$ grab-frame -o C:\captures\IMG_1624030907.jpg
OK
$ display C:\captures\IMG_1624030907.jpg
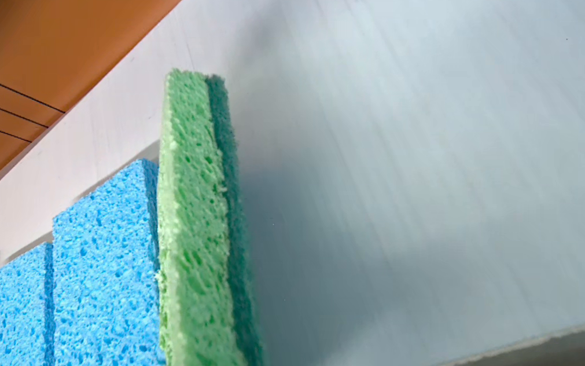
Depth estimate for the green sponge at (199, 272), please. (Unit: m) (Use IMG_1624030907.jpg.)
0.09 m
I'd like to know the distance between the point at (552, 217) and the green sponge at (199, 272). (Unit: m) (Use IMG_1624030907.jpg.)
0.09 m
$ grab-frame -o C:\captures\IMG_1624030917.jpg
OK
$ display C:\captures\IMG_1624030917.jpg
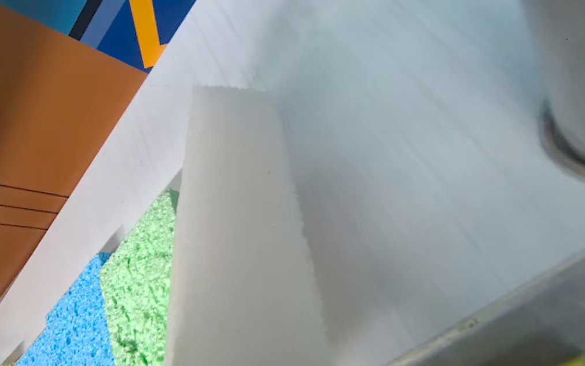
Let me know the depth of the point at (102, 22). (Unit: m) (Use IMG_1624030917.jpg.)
0.32 m
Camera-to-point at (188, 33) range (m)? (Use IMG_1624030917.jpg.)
0.22 m
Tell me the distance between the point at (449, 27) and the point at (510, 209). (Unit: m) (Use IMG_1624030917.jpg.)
0.06 m
